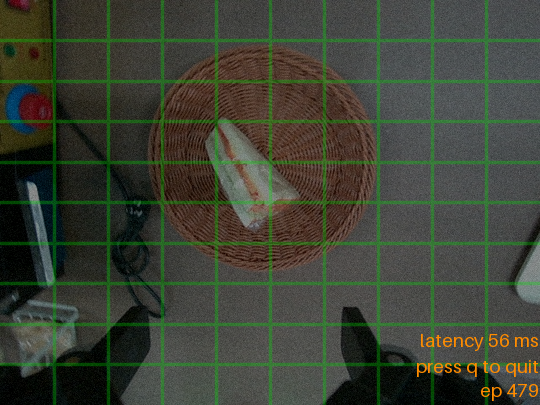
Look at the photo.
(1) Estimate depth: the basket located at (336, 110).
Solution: roughly 16.1 inches
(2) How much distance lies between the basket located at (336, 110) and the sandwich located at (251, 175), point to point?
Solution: roughly 5.5 inches
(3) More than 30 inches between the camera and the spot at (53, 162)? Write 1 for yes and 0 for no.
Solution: 0
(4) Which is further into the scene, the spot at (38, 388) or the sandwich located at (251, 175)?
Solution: the sandwich located at (251, 175)
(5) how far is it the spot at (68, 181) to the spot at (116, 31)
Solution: roughly 9.2 inches
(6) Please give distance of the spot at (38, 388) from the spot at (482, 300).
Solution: roughly 23.3 inches
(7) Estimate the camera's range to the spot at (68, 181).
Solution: roughly 19.9 inches
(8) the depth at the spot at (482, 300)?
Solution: roughly 20.5 inches
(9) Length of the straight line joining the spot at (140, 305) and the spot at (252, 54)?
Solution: roughly 17.6 inches
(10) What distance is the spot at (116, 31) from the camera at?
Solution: roughly 16.8 inches
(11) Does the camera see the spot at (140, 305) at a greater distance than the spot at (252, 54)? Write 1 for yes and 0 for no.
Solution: 1
